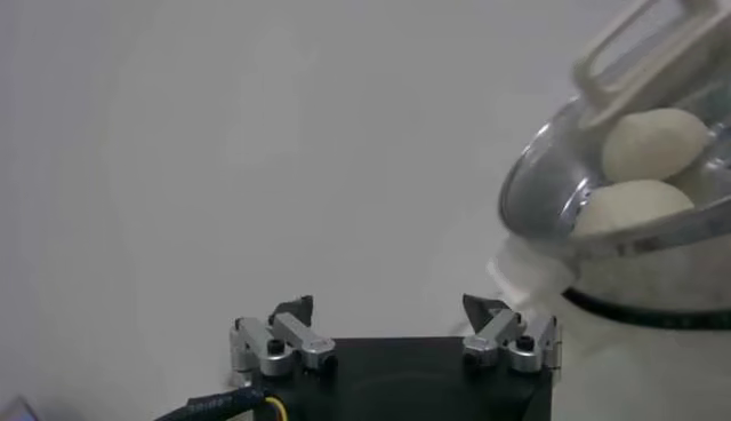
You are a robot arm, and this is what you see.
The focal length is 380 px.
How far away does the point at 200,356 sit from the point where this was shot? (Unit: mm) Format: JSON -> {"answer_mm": 671}
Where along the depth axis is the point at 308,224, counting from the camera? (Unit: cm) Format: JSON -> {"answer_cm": 62}
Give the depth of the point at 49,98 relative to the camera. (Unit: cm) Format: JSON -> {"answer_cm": 59}
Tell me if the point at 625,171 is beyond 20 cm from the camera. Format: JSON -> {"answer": true}
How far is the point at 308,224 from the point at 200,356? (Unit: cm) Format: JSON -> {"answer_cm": 32}
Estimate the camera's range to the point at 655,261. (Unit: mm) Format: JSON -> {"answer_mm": 190}
